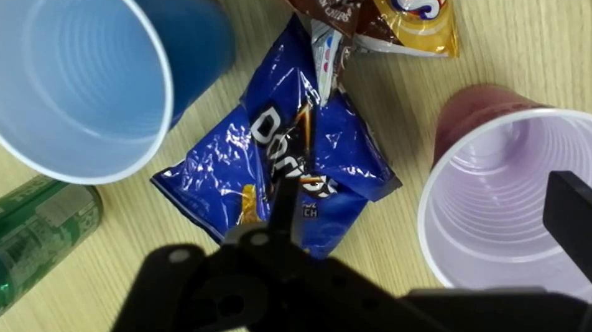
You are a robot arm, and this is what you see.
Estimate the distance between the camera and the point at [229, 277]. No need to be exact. 115 mm
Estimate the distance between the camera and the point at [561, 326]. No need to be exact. 84 mm
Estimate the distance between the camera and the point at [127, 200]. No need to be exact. 351 mm
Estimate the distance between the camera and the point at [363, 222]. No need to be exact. 320 mm
